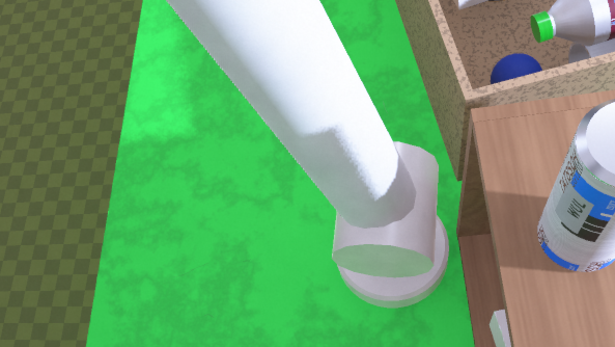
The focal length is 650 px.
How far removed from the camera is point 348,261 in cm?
60.7

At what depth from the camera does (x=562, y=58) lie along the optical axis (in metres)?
0.801

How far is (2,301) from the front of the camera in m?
1.479

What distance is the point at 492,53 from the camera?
32.29 inches

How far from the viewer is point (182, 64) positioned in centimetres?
89.7

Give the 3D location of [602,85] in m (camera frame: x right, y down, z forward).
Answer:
(0.275, -0.082, 0.633)

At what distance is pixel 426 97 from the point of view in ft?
2.661

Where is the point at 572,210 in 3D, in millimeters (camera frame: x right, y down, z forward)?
(148, 21, 373)

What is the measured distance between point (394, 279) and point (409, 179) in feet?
0.522

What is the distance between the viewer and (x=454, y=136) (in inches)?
27.63

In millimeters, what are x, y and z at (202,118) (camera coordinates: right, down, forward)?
(-137, -71, 851)

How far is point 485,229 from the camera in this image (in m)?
0.697

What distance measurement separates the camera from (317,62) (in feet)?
1.267
